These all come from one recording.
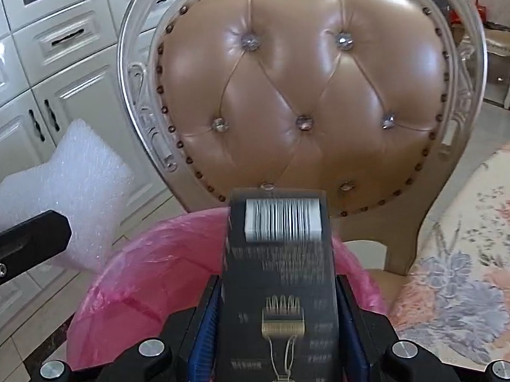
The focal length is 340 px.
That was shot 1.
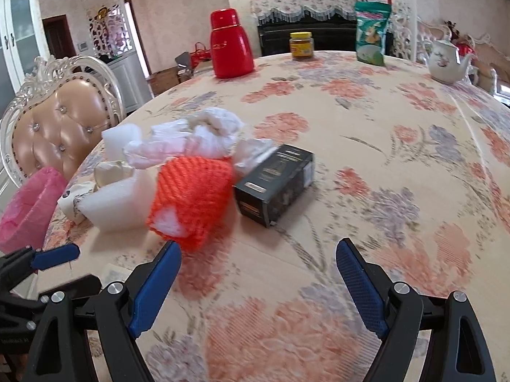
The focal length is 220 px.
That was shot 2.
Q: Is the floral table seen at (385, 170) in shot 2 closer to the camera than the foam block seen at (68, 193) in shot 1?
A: no
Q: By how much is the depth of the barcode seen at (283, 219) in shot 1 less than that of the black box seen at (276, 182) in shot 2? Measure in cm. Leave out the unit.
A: 8.1
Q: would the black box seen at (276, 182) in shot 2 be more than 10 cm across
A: no
